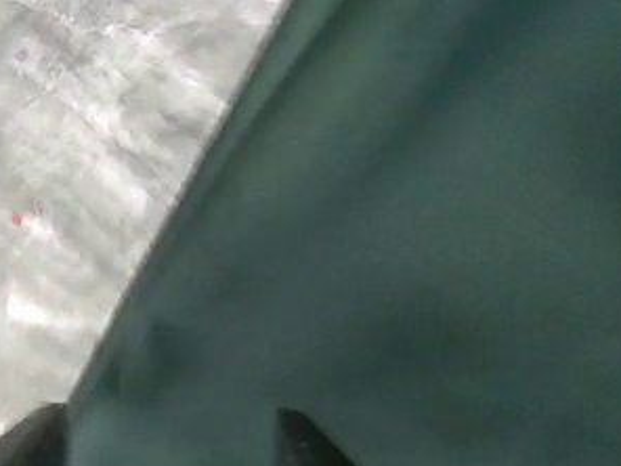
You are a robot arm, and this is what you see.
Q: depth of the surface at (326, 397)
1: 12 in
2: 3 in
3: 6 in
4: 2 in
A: 3: 6 in
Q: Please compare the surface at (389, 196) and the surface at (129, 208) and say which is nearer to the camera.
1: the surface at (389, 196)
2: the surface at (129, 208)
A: 1: the surface at (389, 196)
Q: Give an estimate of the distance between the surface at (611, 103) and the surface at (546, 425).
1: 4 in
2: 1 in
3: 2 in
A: 3: 2 in
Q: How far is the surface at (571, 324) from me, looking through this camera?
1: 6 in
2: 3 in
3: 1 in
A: 1: 6 in
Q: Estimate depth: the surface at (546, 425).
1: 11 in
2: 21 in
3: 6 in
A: 3: 6 in
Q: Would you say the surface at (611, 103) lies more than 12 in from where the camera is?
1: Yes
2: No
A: 2: No
